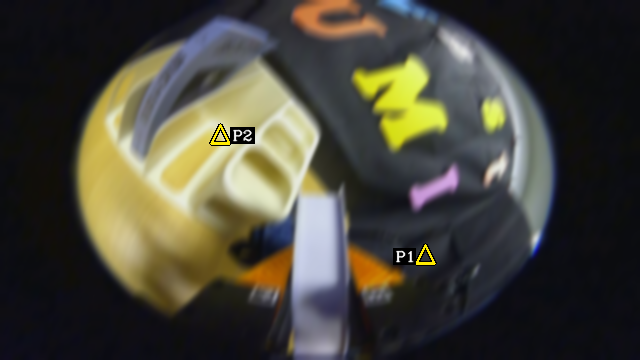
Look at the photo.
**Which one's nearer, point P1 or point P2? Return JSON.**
{"answer": "point P2"}

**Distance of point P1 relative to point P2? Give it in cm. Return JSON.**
{"answer_cm": 107.0}

